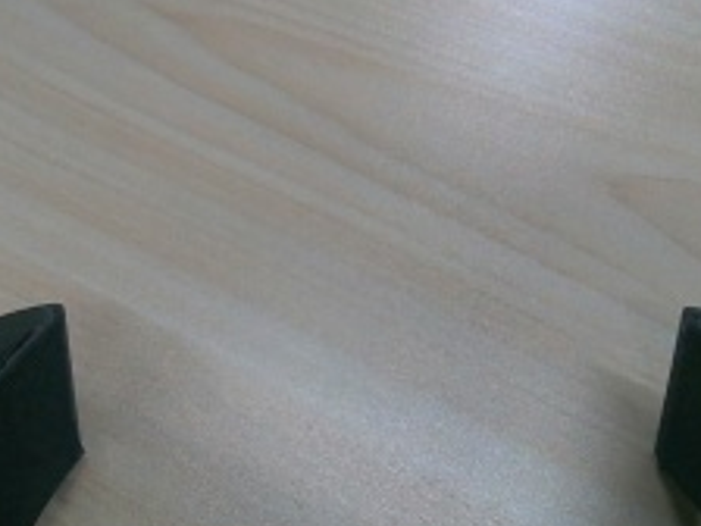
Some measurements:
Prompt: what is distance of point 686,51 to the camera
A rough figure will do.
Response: 144 mm

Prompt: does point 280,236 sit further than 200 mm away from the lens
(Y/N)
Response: N

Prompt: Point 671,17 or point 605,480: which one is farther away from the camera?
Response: point 671,17

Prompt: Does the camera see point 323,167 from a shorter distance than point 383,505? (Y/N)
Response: N

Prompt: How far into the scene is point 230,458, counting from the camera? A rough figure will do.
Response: 98 mm

